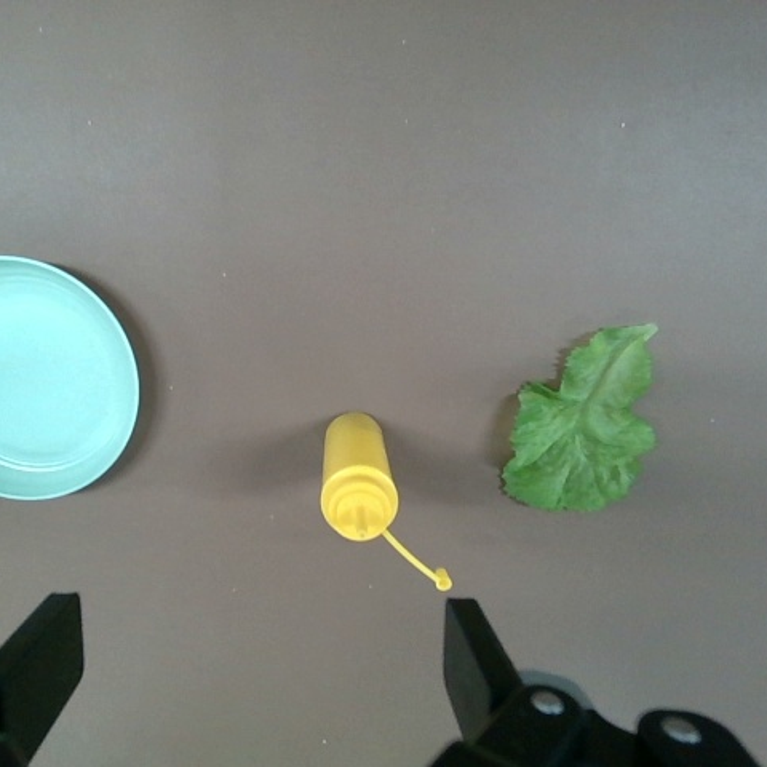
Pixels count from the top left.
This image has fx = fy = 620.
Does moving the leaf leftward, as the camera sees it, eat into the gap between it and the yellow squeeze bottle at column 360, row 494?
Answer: yes
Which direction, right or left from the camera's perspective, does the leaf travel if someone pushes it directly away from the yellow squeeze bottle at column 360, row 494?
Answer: right
